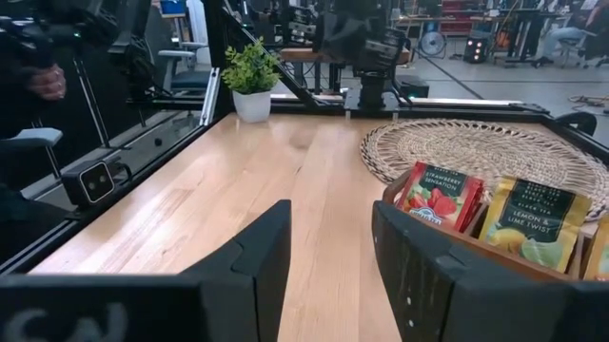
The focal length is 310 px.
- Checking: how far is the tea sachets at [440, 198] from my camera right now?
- About 12 in.
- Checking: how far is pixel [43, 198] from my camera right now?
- About 79 in.
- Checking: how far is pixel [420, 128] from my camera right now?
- About 25 in.
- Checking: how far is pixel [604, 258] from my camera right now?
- About 9 in.
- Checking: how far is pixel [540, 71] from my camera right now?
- About 172 in.
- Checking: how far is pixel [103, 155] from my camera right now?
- About 104 in.
